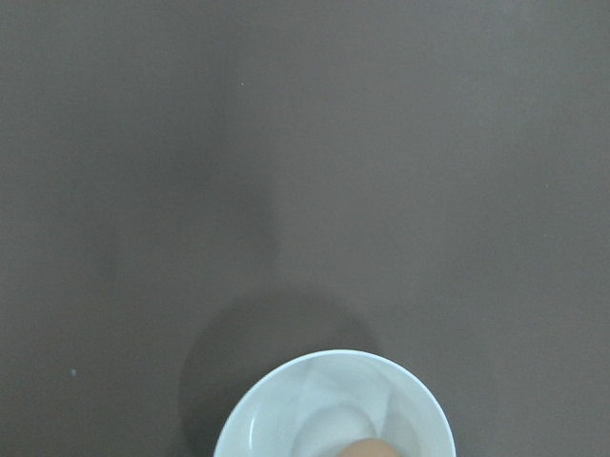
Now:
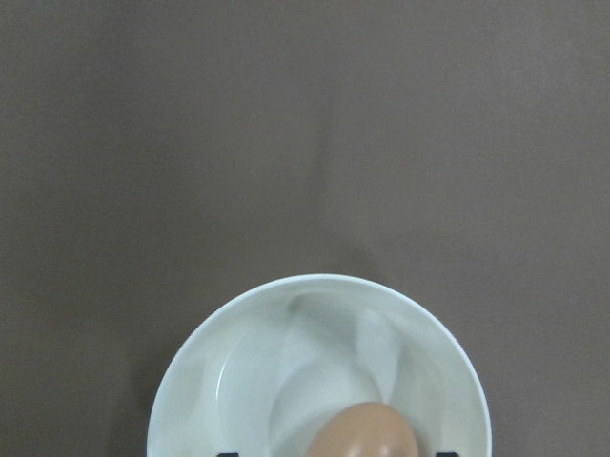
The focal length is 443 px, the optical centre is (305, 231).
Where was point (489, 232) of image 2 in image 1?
[454, 302]
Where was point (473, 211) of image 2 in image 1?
[441, 287]
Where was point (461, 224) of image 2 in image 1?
[433, 296]
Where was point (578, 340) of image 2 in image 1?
[520, 382]
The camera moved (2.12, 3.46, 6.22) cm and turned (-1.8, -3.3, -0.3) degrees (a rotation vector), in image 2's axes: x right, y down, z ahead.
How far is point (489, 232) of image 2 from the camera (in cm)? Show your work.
Match in image 1: (454, 302)
Lens distortion: small
Corrected for the turn = (454, 302) rotated by (1.8, 3.3, 0.3) degrees = (482, 290)
Parallax in y = 290 − 232 = 58 px
Pixels from centre = 290 − 231 = 59 px
Depth = (focal length × move down − pixels from centre × move ahead) ÷ parallax = (443 × 3.46 − 59 × 6.22) ÷ 58 = (1532.78 − 366.98) ÷ 58 = 1165.8 ÷ 58 = 20.1 cm
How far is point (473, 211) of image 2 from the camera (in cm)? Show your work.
Match in image 1: (441, 287)
Lens distortion: small
Corrected for the turn = (441, 287) rotated by (1.8, 3.3, 0.3) degrees = (469, 275)
Parallax in y = 275 − 211 = 64 px
Pixels from centre = 275 − 231 = 44 px
Depth = (focal length × move down − pixels from centre × move ahead) ÷ parallax = (443 × 3.46 − 44 × 6.22) ÷ 64 = (1532.78 − 273.68) ÷ 64 = 1259.1 ÷ 64 = 19.7 cm
